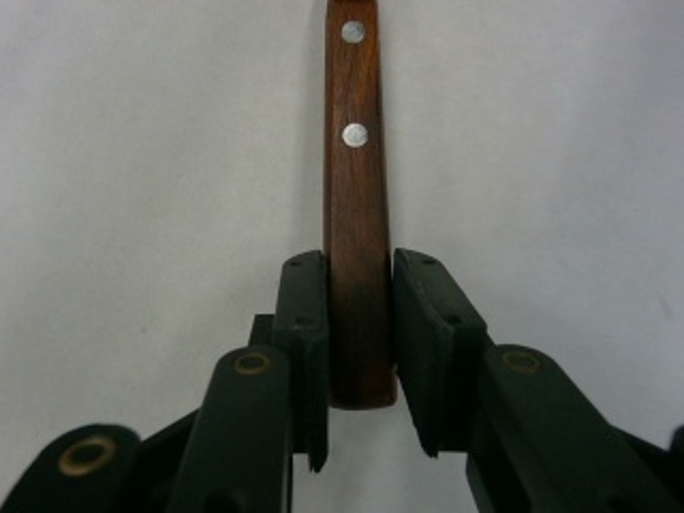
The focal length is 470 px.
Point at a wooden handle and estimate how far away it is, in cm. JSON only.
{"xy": [355, 227], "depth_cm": 9.4}
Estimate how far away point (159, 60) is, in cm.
12.7
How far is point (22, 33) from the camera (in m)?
0.128
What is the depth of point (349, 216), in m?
0.095
